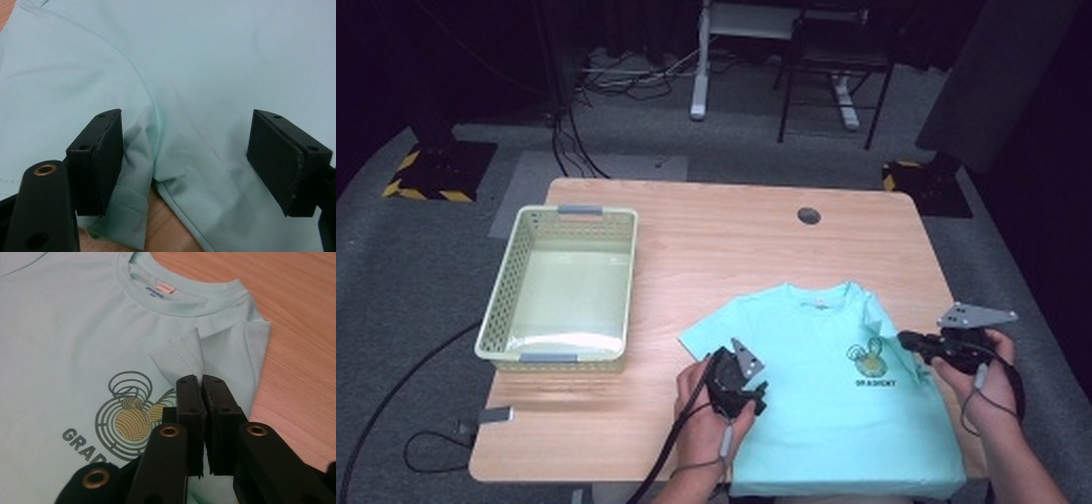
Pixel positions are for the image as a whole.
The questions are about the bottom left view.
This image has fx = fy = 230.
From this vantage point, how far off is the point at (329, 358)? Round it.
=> about 19 cm
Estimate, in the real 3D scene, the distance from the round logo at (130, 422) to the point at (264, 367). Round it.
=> about 12 cm
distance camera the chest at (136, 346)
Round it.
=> about 19 cm
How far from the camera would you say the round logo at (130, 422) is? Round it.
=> about 16 cm
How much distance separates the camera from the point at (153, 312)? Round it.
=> about 21 cm
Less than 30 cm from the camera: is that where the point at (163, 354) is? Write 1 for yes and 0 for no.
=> 1
